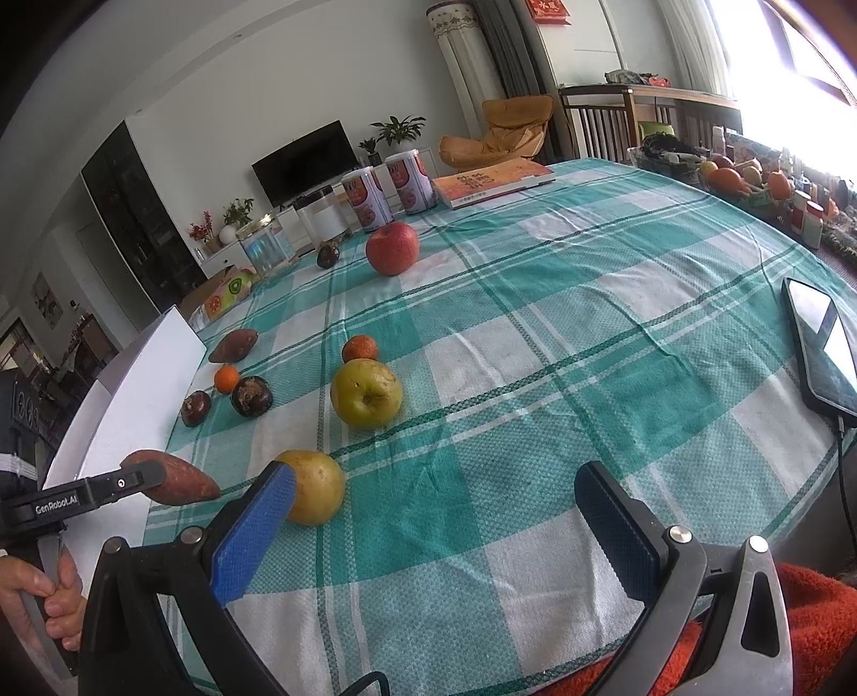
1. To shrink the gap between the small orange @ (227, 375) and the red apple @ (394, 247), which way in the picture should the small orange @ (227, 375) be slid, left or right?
Right
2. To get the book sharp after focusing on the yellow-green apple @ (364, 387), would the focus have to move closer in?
No
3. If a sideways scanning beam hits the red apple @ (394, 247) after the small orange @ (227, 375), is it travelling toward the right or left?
Right
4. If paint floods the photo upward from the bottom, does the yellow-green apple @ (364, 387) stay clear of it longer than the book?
No
